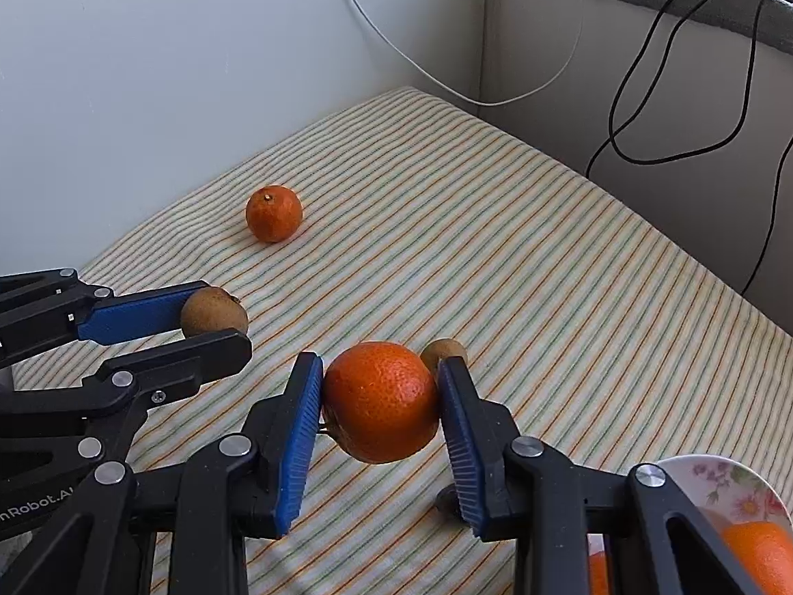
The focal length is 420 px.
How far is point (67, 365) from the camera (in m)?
0.227
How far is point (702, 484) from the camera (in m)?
0.122
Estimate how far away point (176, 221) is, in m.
0.307
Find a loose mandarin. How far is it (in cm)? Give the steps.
Position in the image: (272, 213)
Edge pixels: (265, 186), (283, 241)
Size in pixels = sqrt((283 - 265)^2 + (241 - 186)^2) = 58 px
Real size ≈ 3.9 cm
Depth = focal length * real size / size in pixels = 420 * 3.9 / 58 = 28.2 cm
